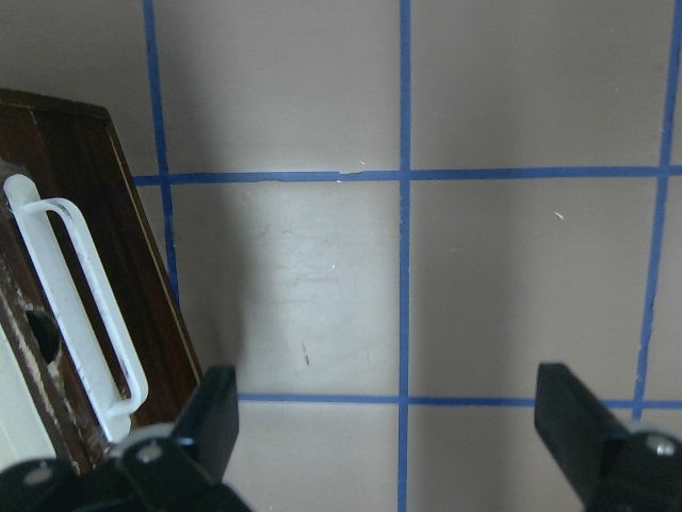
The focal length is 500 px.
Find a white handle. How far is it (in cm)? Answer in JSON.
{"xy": [29, 208], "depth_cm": 33.2}
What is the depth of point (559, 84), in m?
0.45
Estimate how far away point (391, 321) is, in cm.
50.7
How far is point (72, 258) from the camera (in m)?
0.38
